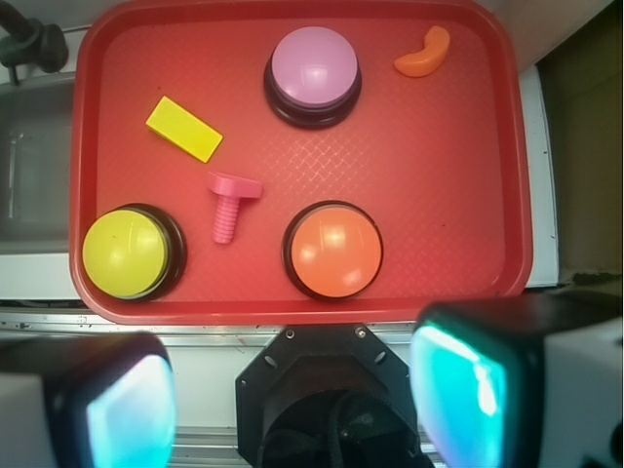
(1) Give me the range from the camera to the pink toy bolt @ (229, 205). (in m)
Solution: 0.266
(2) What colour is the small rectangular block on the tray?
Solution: The rectangular block is yellow.
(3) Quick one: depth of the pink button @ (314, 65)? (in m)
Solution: 0.264
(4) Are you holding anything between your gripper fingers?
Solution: No, nothing is held.
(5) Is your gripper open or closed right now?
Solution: It is open.
